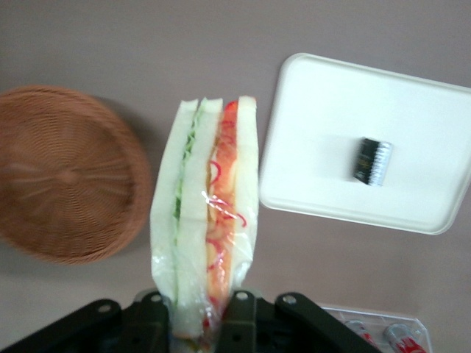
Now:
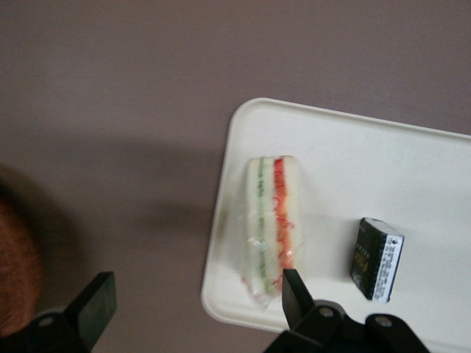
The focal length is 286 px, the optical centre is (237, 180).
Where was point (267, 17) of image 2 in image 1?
out of view
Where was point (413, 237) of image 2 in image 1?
[395, 150]
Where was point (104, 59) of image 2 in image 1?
[192, 21]
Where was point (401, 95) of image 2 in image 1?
[393, 53]
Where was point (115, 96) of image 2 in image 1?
[199, 50]
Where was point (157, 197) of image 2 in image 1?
hidden
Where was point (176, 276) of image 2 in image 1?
hidden
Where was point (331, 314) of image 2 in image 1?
on the gripper
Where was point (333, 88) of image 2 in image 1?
[349, 47]
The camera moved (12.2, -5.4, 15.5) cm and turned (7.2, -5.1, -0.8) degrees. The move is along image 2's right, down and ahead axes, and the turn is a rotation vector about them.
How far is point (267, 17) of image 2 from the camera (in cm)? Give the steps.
Same point in image 1: out of view, so can't triangulate
Depth ≈ 30.3 cm
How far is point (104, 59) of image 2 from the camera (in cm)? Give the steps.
Same point in image 1: (192, 21)
Lens distortion: small
Without the rotation = (192, 21) rotated by (-7.2, 5.1, 0.8) degrees = (221, 66)
Disparity in x = 221 - 104 = 117 px
Pixels from centre = 221 - 237 = -16 px
Depth = (focal length × move right - pixels from centre × move ahead) / disparity = (286 × 12.2 - (-16) × 15.5) / 117 = (3489.2 - (-248)) / 117 = 3737.2 / 117 = 31.9 cm
